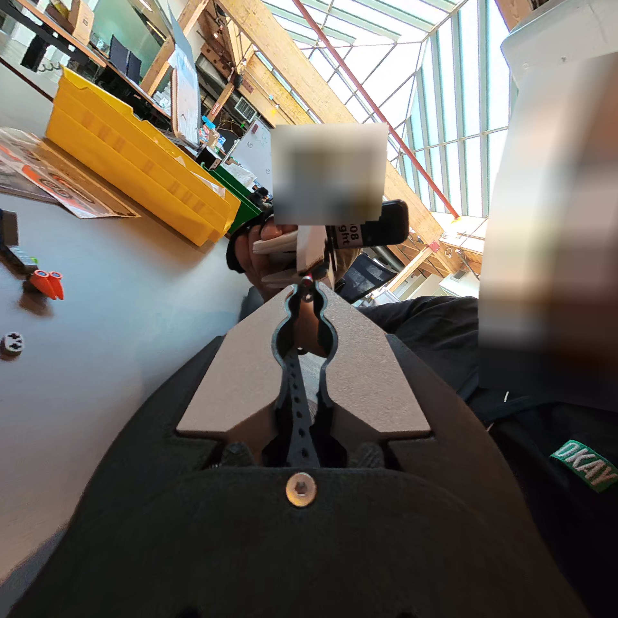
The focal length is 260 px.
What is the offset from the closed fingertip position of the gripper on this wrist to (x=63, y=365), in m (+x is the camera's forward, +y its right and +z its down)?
(0.010, -0.153, 0.050)

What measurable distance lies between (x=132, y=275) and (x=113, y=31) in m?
7.863

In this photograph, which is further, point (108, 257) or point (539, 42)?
point (539, 42)

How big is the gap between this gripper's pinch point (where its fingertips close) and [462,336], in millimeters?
308

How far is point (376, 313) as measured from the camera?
47.5cm

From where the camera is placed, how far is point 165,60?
487.8 cm

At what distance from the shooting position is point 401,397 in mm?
72

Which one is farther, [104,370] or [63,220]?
[63,220]

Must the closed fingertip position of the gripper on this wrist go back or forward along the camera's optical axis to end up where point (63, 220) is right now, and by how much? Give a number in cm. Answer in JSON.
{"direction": "forward", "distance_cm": 12.3}

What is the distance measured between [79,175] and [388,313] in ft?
1.716

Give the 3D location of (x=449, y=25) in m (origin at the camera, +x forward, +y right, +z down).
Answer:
(4.387, 2.383, -4.790)

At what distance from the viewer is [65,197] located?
306 mm

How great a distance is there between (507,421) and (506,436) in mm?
21

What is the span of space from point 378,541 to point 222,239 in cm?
71.9

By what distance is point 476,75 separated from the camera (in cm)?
445.5

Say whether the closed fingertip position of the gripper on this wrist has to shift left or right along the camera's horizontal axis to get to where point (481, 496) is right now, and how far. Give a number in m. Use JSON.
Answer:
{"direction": "right", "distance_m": 0.035}

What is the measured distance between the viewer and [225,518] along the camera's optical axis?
4.7 cm

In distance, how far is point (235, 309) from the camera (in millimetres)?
406

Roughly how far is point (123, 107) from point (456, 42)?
6.408 metres

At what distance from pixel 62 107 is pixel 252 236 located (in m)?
0.403

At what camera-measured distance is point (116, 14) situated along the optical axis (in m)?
4.866

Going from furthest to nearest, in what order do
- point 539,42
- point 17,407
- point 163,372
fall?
1. point 539,42
2. point 163,372
3. point 17,407

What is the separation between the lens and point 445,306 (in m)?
0.415

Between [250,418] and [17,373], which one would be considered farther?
[17,373]

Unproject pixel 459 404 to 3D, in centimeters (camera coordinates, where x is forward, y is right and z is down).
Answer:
(7.1, 4.1, 2.6)

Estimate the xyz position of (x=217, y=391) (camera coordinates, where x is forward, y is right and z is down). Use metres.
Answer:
(0.074, -0.026, 0.024)

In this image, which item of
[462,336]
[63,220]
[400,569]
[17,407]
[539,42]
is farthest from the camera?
[539,42]
